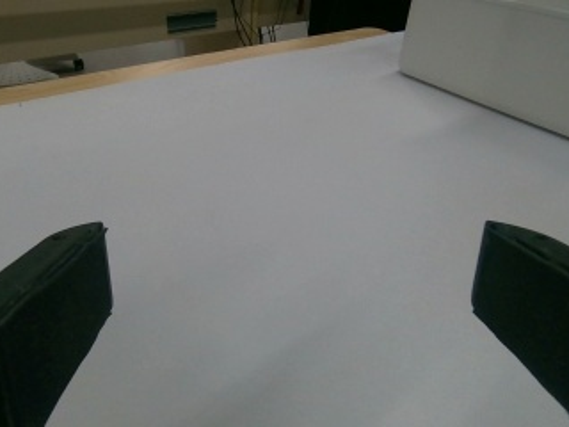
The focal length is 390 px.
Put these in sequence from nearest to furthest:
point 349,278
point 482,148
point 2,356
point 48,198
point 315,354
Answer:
point 2,356 → point 315,354 → point 349,278 → point 48,198 → point 482,148

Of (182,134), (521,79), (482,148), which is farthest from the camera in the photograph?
(521,79)

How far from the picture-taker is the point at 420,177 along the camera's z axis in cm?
29.6

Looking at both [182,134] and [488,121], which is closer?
[182,134]

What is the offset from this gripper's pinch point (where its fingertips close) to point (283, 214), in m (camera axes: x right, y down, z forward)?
(-0.001, -0.007, 0.133)

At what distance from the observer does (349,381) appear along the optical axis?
16.5 cm

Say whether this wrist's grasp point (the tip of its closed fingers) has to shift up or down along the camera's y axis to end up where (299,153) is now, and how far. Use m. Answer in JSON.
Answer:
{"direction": "up", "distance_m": 0.054}

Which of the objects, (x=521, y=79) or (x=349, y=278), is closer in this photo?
(x=349, y=278)

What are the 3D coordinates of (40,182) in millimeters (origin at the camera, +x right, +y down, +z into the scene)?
(-164, -21, 245)

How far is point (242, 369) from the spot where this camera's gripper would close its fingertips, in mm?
79

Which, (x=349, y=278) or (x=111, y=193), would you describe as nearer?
(x=349, y=278)

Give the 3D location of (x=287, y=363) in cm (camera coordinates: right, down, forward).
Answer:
(0.1, 6.5, 16.8)

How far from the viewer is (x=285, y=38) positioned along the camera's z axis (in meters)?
1.777

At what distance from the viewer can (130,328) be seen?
171 mm

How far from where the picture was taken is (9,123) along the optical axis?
0.298 metres

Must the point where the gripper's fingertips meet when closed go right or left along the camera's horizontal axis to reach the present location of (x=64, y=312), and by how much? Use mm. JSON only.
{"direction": "left", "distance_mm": 41}

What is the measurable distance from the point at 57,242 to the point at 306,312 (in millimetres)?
135

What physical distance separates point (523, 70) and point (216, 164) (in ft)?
0.966

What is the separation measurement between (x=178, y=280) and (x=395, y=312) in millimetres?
110

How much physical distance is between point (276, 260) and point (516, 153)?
0.246 metres

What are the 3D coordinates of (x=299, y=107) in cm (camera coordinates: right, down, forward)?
(1.4, -10.2, 37.3)

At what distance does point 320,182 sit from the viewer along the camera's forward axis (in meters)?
0.278

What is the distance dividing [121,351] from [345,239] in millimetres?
136

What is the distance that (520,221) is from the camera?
265mm

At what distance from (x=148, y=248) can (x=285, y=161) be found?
129 mm

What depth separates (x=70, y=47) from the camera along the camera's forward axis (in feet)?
4.115

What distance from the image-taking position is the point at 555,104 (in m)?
0.360
